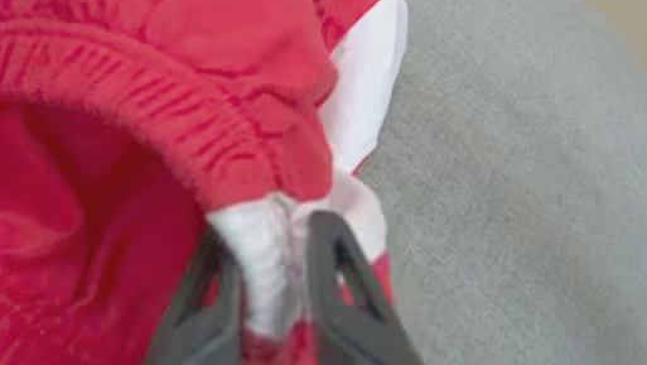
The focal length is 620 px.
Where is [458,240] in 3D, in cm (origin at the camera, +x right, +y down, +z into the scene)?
(4.7, 2.0, 23.0)

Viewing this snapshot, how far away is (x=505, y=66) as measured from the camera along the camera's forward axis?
0.325m

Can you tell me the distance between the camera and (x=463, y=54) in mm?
318

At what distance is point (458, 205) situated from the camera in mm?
241

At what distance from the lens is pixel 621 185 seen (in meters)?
0.300

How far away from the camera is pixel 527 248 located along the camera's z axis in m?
0.245

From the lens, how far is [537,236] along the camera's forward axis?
0.251 meters

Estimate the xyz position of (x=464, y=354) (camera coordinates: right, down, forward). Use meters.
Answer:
(0.042, 0.052, 0.200)

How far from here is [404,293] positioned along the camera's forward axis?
0.203 meters

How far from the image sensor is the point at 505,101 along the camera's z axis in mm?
303

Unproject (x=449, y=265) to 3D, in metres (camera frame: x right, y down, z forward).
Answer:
(0.042, 0.028, 0.220)

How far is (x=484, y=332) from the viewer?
20.9 centimetres
